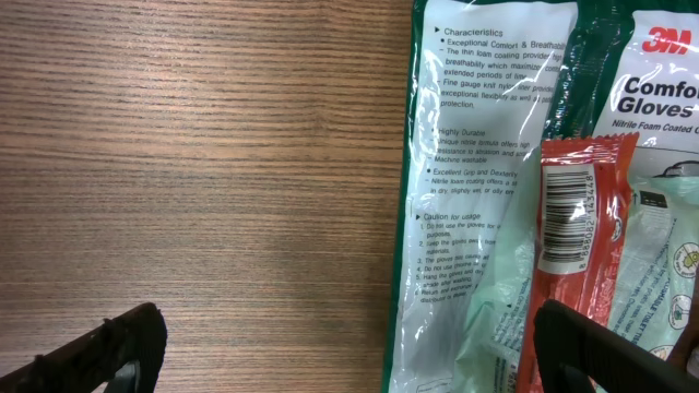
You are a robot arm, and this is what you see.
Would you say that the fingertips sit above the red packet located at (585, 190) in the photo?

No.

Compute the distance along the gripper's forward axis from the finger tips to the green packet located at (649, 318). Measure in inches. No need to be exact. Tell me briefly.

1 inch ahead.

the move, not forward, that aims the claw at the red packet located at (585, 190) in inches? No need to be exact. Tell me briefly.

About 3 inches right and 1 inch up.

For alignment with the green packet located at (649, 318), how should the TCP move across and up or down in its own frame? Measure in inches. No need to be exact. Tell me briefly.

You'd move 4 inches right and 1 inch down.

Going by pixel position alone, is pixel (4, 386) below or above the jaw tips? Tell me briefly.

Pixel (4, 386) appears below the jaw tips in the photo.

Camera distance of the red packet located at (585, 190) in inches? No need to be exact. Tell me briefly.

Estimated at 4 inches.

